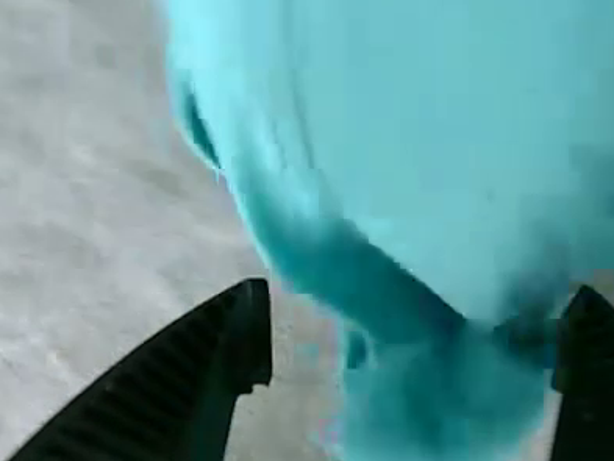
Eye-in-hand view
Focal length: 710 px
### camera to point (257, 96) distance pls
Point (257, 96) appears at a camera distance of 5.4 in.

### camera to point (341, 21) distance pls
Point (341, 21) appears at a camera distance of 5.0 in.

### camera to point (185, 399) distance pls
Point (185, 399) appears at a camera distance of 4.0 in.

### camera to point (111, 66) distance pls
Point (111, 66) appears at a camera distance of 5.5 in.

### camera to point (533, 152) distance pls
Point (533, 152) appears at a camera distance of 5.5 in.

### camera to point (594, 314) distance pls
Point (594, 314) appears at a camera distance of 4.8 in.

